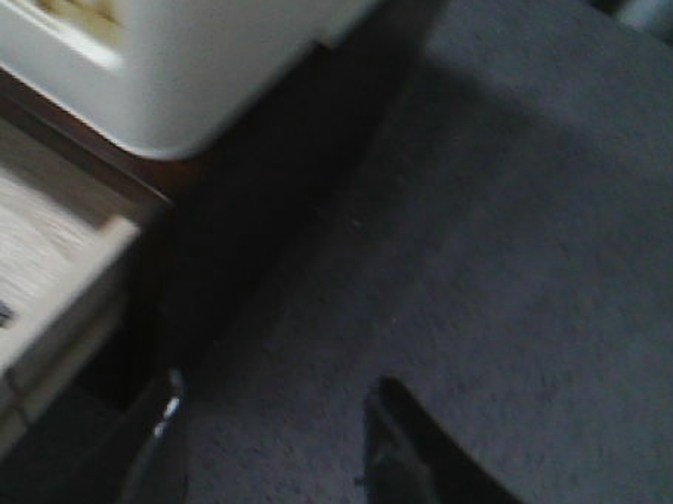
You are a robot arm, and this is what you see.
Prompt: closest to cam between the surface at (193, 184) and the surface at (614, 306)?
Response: surface at (193, 184)

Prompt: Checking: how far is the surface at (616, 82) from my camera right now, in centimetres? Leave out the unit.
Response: 59.3

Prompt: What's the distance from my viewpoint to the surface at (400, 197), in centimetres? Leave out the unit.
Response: 47.8

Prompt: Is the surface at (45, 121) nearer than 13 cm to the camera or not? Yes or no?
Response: No

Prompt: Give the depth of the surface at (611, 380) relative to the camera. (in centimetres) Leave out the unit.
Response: 44.6

